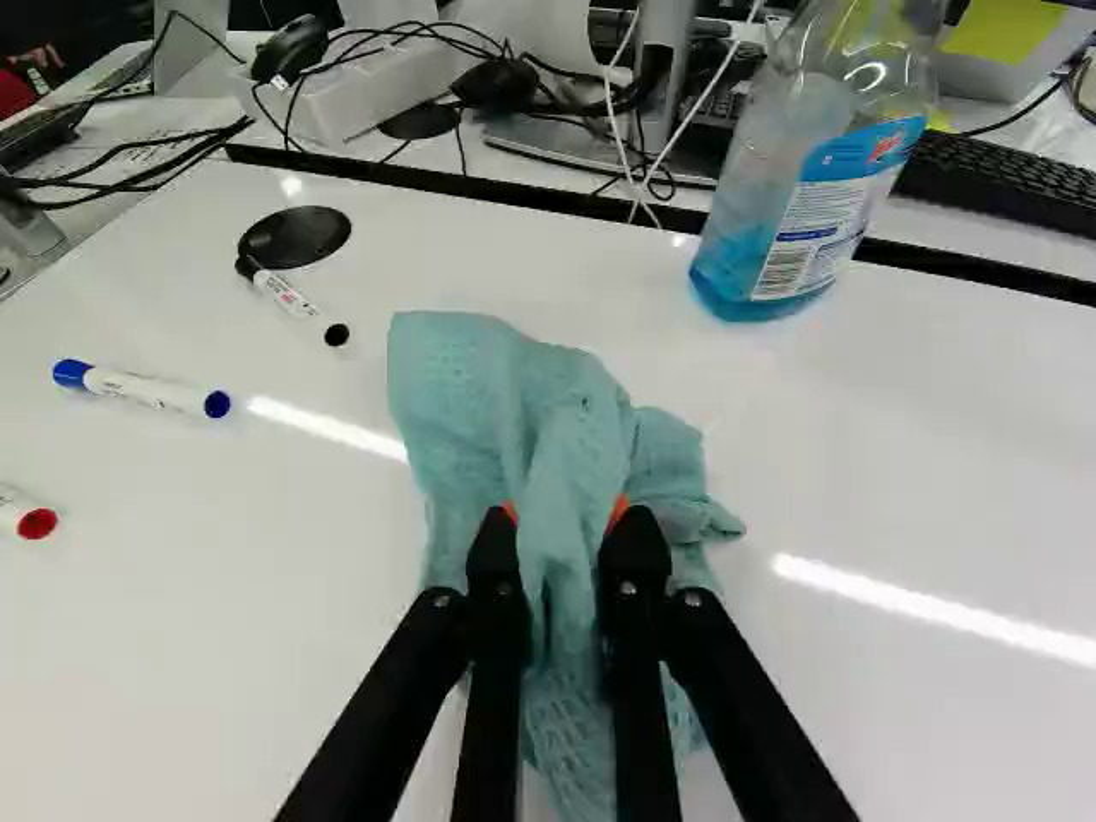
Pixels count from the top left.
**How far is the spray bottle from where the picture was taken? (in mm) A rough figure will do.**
186 millimetres

